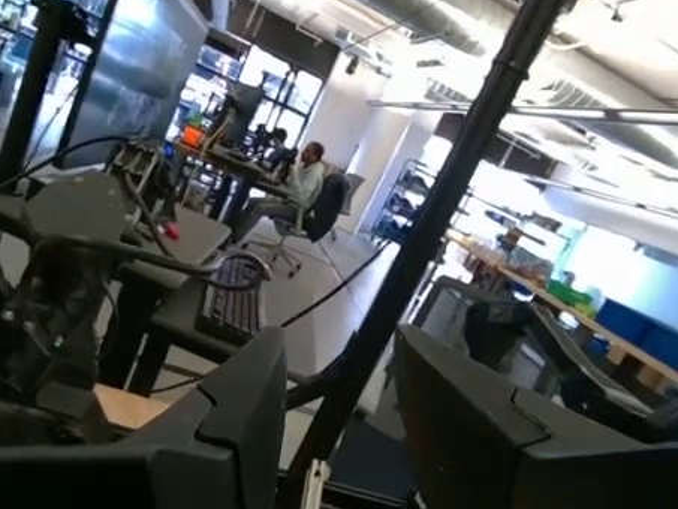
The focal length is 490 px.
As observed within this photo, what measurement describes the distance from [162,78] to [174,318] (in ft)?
2.02

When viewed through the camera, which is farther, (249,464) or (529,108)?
(529,108)

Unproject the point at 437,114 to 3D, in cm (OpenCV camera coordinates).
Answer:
(110.1, -158.5, 561.9)

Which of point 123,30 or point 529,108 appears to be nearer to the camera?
point 123,30

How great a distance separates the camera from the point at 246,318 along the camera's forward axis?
1.03 meters

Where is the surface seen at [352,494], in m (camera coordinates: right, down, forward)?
(0.020, 0.388, 0.785)

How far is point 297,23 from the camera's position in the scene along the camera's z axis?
5130mm

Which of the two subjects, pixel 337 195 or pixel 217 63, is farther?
pixel 217 63

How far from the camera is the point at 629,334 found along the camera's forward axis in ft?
11.10

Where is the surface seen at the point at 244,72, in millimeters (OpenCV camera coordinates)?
(-1009, -1937, 5083)

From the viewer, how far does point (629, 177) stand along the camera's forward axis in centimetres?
547.6

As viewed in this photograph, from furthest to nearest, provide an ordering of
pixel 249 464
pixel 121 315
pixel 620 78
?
pixel 620 78
pixel 121 315
pixel 249 464

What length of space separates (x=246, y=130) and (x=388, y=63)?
2.46 metres

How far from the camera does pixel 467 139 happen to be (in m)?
0.60

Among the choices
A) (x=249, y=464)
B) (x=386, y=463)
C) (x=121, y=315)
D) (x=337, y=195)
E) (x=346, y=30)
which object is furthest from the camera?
(x=346, y=30)

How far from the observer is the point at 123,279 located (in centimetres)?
91.7

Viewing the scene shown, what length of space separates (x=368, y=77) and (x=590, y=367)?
520.9 cm

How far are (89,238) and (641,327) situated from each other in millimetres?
3752

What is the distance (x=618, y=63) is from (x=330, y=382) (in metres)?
4.81

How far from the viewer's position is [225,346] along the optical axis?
3.108ft

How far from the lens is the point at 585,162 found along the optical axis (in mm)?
5535

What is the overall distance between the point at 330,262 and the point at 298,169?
1311 millimetres

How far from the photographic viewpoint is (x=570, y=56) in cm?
445.3
